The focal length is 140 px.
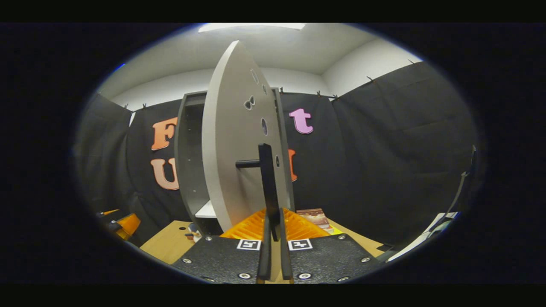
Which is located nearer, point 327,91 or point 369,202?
point 369,202

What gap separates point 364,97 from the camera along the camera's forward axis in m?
0.91

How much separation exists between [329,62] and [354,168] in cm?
225.0

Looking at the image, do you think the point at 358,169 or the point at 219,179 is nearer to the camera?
the point at 219,179

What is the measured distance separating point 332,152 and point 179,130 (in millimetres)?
1103

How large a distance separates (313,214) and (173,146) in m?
1.18

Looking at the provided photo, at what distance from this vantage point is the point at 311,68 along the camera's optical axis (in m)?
2.06

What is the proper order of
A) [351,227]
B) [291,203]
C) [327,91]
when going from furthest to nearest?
[327,91] > [351,227] > [291,203]

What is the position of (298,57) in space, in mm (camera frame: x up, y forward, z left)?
(1890, 1771, -437)

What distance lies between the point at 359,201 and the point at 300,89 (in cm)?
205.5

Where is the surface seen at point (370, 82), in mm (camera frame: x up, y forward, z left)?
(724, 820, -862)

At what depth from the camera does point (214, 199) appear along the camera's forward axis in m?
0.10

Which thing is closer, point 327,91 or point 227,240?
point 227,240

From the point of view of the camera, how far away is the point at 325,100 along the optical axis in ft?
4.08

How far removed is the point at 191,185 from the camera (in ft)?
1.63

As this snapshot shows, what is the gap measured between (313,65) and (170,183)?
113.61 inches

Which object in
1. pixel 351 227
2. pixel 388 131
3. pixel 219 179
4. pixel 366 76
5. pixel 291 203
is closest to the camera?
pixel 219 179

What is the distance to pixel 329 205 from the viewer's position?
98.6 cm

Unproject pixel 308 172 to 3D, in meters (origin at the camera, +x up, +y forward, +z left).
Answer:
(-0.164, 1.025, -0.274)

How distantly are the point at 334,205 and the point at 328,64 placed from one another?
8.612 feet

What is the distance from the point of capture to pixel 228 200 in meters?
0.11

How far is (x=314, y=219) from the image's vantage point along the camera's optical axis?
0.72m

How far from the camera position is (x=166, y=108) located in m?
0.87
